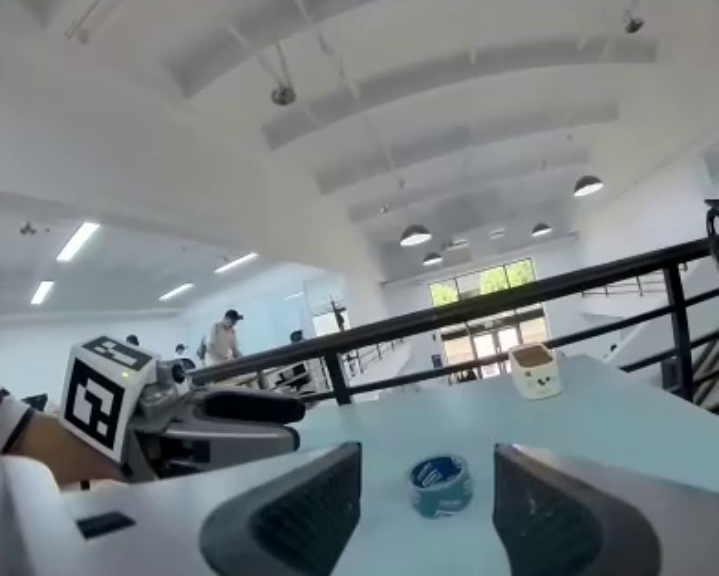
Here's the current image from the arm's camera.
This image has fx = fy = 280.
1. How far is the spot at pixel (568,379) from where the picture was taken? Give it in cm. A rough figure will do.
About 55 centimeters.
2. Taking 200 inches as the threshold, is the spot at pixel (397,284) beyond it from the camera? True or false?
True.
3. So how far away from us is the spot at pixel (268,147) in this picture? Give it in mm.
About 3730 millimeters.
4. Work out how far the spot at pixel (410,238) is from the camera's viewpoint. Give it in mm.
About 4348 millimeters.
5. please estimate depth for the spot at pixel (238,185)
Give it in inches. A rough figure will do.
About 134 inches.
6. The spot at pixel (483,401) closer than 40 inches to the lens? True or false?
True.
